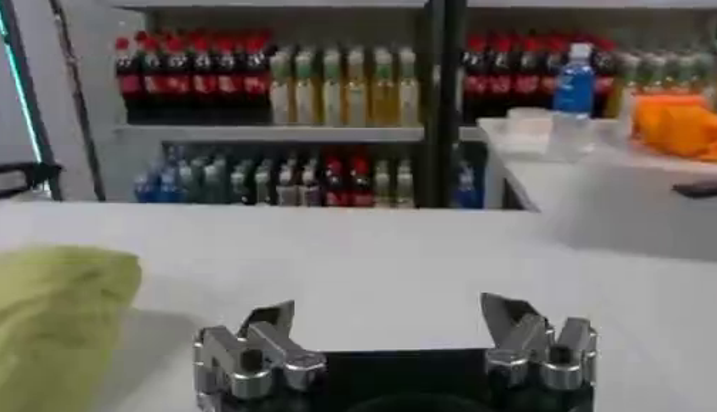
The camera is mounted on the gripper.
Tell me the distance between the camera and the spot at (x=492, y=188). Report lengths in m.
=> 1.20 m or so.
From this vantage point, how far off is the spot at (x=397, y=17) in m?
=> I'd estimate 1.55 m.
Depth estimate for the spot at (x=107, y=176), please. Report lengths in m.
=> Looks like 1.53 m.
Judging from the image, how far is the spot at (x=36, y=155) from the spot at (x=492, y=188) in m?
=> Roughly 1.96 m.
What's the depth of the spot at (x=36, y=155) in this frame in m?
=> It's about 2.09 m away.
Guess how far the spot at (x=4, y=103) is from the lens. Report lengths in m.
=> Depth: 2.01 m.
